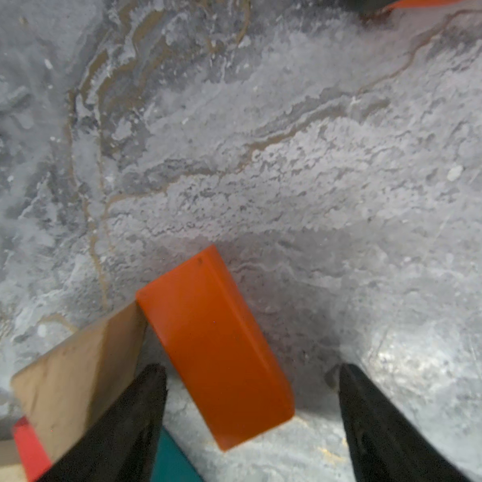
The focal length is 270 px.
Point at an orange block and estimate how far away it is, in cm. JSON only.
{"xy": [192, 303], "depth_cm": 8.8}
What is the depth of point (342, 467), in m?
0.104
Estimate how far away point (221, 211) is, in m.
0.100
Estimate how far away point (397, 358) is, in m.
0.098
